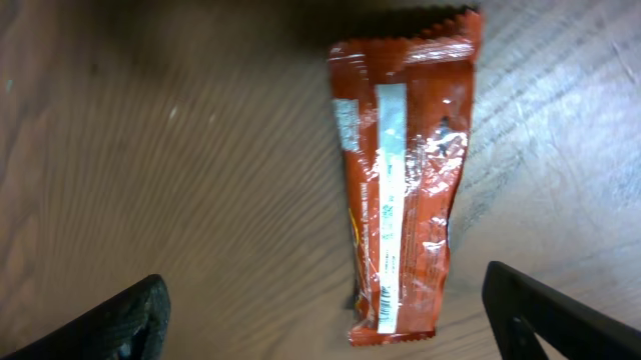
1. What's the range from the camera to the surface at [551, 311] in mm?
It's about 68 mm away.
2. Is it the surface at [28, 261] or the surface at [478, 150] that's closer to the camera?
the surface at [478, 150]
3. How far is the surface at [247, 119] from me, looking through this camera in mm?
Looks like 142 mm.
4. The surface at [269, 44] is how far from the camera in mm?
121 mm from the camera.
